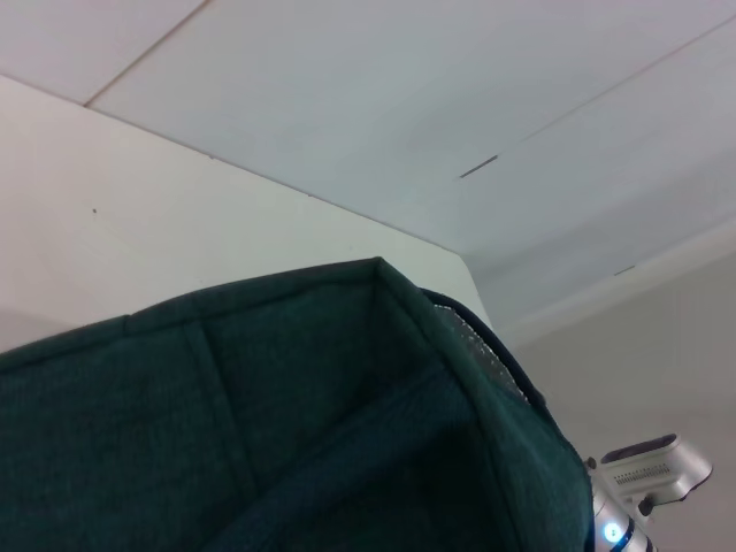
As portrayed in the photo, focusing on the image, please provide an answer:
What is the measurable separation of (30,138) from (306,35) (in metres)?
0.172

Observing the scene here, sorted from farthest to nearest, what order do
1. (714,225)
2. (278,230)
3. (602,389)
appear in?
1. (602,389)
2. (714,225)
3. (278,230)

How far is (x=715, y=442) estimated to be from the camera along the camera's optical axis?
4.423ft

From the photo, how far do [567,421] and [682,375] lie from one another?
0.245m

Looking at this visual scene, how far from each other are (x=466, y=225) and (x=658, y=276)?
0.690m

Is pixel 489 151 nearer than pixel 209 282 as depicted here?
No

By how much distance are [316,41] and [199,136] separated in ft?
0.384

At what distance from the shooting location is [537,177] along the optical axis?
2.497ft

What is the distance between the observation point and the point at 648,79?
0.624 m

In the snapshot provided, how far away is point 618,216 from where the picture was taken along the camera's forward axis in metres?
0.961

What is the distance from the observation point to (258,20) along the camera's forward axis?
0.412 metres

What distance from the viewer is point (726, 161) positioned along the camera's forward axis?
88.0cm

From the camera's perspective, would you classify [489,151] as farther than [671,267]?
No

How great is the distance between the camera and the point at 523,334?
1490mm

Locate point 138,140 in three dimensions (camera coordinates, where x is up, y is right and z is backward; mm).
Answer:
(92, -148, -469)

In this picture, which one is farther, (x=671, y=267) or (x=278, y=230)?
(x=671, y=267)

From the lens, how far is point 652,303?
142.5 cm

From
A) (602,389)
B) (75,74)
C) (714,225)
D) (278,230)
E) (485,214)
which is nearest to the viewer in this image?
(75,74)

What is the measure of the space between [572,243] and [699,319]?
1.727ft

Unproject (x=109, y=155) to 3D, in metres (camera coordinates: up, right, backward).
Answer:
(0.077, -0.155, -0.438)

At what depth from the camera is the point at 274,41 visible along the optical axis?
1.423ft

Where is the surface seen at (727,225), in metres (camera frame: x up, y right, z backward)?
(0.089, 0.606, -1.170)

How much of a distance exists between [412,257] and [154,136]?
1.252 feet
